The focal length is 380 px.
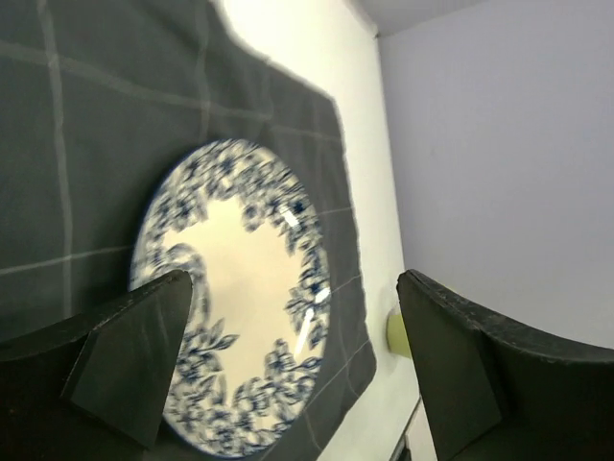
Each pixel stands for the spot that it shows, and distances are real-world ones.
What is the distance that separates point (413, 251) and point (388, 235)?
0.498ft

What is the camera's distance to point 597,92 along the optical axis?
0.616m

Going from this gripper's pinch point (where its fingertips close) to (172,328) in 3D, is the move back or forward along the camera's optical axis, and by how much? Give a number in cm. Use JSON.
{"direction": "back", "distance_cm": 1.8}

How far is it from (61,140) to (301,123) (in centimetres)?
25.1

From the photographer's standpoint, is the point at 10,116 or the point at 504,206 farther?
the point at 504,206

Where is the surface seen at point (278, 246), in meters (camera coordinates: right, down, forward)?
(-0.027, 0.009, 0.323)

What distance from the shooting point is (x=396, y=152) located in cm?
77.4

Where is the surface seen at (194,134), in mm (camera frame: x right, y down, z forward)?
(-74, -64, 238)

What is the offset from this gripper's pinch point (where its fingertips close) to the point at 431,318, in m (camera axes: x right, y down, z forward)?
(0.043, 0.009, -0.036)

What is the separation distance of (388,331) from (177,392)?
42.2 centimetres

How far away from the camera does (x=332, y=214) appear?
43.7cm

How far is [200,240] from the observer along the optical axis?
24.1 cm

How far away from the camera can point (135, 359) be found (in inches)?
4.12

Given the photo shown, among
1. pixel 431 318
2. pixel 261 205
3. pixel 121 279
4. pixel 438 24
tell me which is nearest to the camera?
pixel 431 318

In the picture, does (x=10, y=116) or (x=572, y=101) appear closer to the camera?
(x=10, y=116)

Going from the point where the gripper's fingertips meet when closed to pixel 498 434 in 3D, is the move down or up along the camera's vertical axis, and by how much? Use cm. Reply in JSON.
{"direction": "down", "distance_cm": 2.4}

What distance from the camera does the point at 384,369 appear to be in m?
0.548

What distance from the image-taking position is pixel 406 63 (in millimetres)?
754

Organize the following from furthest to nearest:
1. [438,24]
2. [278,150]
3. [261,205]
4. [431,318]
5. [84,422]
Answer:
[438,24] → [278,150] → [261,205] → [431,318] → [84,422]

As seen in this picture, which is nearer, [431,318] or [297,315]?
[431,318]

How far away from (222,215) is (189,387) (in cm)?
11.2

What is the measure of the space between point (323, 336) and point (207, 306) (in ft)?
0.459

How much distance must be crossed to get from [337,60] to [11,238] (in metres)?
0.465

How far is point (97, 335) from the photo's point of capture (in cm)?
8.6

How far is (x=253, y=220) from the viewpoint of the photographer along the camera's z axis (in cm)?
29.5

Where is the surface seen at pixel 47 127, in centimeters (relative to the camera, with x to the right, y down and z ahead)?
(-11.3, -4.7, 16.0)

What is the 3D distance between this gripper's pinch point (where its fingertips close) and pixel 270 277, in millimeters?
161
